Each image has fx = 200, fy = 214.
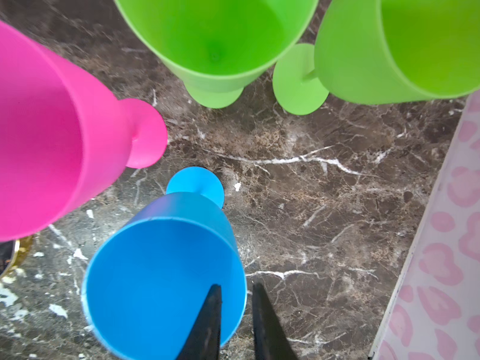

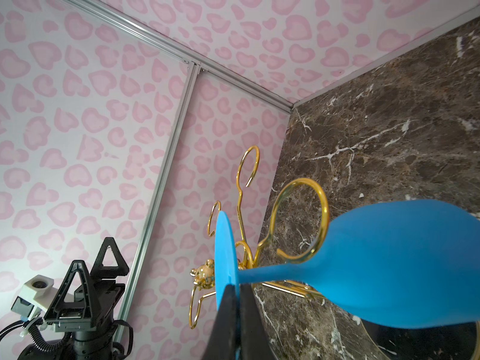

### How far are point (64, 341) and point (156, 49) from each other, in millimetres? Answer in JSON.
{"answer_mm": 746}

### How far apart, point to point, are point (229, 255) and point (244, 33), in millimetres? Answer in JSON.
{"answer_mm": 609}

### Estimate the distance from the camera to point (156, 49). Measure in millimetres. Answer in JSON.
{"answer_mm": 673}

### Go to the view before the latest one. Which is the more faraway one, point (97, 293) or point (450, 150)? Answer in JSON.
{"answer": "point (450, 150)"}

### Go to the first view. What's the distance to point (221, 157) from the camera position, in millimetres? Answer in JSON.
{"answer_mm": 256}

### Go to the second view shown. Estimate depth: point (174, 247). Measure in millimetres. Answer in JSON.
{"answer_mm": 722}

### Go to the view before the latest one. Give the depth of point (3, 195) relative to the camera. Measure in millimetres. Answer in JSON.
{"answer_mm": 101}

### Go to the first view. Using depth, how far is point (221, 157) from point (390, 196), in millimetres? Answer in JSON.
{"answer_mm": 256}

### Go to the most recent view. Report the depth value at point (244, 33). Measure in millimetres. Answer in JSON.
{"answer_mm": 549}

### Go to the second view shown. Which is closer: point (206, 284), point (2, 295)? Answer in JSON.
{"answer": "point (206, 284)"}

